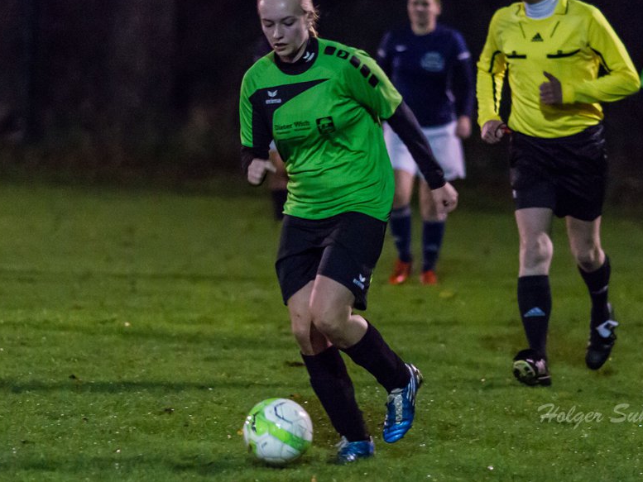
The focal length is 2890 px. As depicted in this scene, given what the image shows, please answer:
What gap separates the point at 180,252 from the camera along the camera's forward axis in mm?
24115

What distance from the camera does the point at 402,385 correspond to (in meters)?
11.7

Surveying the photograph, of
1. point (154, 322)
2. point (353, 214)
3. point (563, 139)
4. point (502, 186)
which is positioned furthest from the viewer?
point (502, 186)

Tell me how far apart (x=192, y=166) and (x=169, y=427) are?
76.5ft

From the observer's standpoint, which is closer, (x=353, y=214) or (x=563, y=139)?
(x=353, y=214)

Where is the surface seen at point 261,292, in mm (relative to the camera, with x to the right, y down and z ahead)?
(-422, 358, 20190)

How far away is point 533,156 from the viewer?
14417mm

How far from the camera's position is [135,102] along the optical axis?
1464 inches

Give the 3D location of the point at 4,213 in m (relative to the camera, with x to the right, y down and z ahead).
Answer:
(-3.05, -0.26, 27.81)

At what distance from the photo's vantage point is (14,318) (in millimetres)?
17118

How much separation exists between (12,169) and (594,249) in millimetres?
20451

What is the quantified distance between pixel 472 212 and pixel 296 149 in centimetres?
2018

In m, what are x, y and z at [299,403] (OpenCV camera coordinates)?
(-0.10, 0.74, 13.16)

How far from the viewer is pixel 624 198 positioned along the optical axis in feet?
108

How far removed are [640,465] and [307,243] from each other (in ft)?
5.18

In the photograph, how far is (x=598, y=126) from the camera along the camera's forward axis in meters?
14.6

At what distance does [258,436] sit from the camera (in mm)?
10846

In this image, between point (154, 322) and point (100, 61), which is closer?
point (154, 322)

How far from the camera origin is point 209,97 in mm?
38129

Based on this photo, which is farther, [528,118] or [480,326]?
[480,326]

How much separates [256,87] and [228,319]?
6.65 m

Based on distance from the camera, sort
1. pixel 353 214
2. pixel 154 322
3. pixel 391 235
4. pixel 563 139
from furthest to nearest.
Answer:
pixel 391 235
pixel 154 322
pixel 563 139
pixel 353 214

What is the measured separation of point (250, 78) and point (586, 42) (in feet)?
11.1
